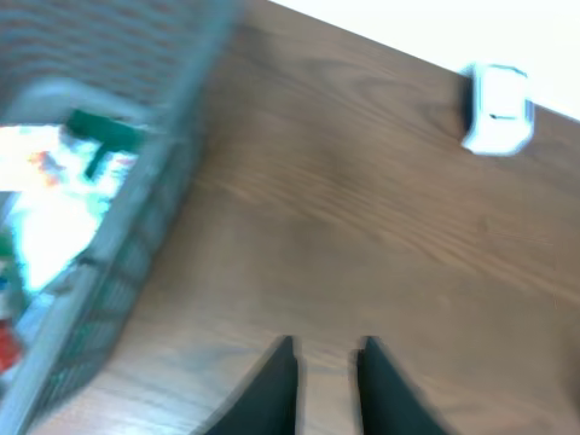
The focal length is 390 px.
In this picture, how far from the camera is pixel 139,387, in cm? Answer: 46.6 centimeters
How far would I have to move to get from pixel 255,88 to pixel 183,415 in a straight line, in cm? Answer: 45.7 centimeters
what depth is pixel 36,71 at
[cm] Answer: 50.1 centimeters
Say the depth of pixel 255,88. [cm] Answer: 61.0 centimeters
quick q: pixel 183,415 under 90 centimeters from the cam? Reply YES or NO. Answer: YES
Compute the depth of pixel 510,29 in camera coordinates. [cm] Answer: 55.1 centimeters
